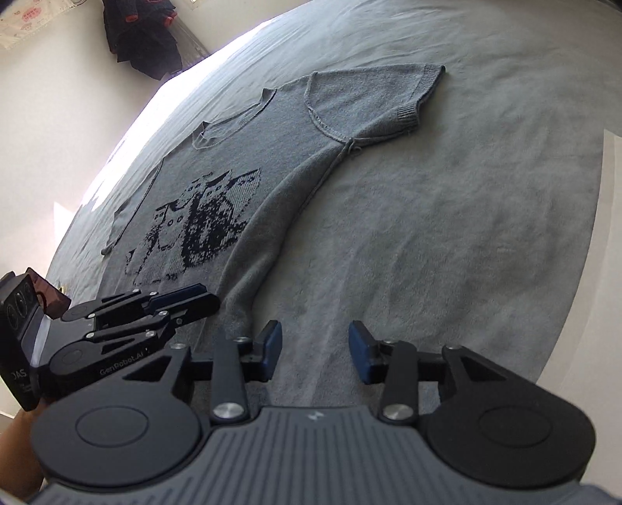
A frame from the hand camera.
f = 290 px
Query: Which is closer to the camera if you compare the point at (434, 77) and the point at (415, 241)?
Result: Going with the point at (415, 241).
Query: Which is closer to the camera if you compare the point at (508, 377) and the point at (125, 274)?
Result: Going with the point at (508, 377).
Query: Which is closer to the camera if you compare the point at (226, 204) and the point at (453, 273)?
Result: Going with the point at (453, 273).
